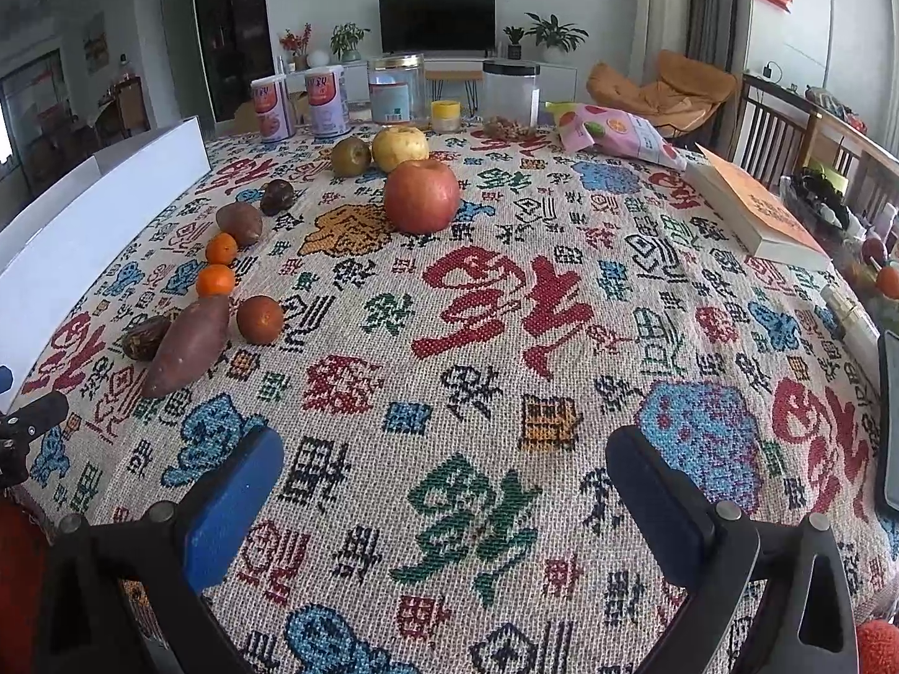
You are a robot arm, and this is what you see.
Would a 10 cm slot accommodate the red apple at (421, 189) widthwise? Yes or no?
Yes.

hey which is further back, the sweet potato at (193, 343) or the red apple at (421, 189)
red apple

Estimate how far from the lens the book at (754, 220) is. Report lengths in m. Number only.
0.293

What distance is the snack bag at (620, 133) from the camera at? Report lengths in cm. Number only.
43.3

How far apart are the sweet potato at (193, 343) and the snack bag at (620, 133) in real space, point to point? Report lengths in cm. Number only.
53.0

